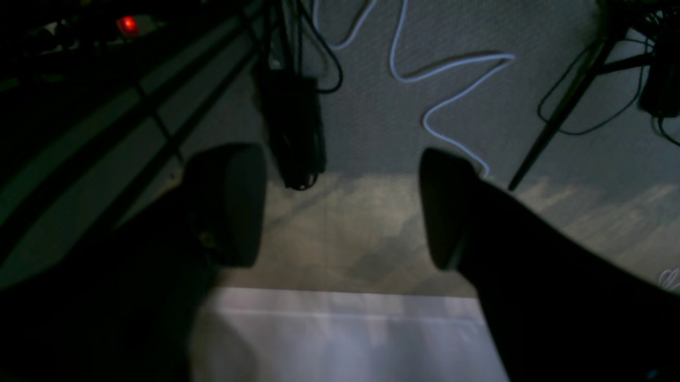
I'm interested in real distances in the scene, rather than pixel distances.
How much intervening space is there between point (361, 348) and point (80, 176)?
3.561 ft

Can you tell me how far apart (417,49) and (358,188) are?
362mm

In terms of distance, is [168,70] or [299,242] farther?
[299,242]

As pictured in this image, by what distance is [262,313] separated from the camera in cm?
109.4

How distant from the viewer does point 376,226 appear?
0.89 meters

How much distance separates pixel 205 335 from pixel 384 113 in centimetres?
98.0

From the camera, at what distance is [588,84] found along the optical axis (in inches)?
22.14

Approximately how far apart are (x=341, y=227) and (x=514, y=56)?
23.52 inches

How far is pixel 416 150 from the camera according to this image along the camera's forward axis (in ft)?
2.27

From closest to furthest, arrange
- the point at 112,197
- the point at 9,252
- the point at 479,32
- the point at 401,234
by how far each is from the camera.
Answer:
the point at 9,252 → the point at 112,197 → the point at 479,32 → the point at 401,234

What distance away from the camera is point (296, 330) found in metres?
1.06

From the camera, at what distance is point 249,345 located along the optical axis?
40.27 inches

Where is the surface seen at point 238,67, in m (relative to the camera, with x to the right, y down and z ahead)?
(-0.109, -0.134, 0.313)

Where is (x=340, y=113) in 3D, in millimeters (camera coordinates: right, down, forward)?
(0, -168, 625)

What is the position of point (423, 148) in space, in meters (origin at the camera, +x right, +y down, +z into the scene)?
(0.196, -0.101, 0.689)

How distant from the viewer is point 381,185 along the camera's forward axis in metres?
0.77

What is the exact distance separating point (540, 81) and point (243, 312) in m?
1.14

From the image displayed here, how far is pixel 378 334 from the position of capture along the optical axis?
42.27 inches

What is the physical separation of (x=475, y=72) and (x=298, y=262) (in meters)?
0.78

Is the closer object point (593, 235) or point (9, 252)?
point (9, 252)

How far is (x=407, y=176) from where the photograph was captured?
74.9cm

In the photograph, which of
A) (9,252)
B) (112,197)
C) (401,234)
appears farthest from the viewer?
(401,234)
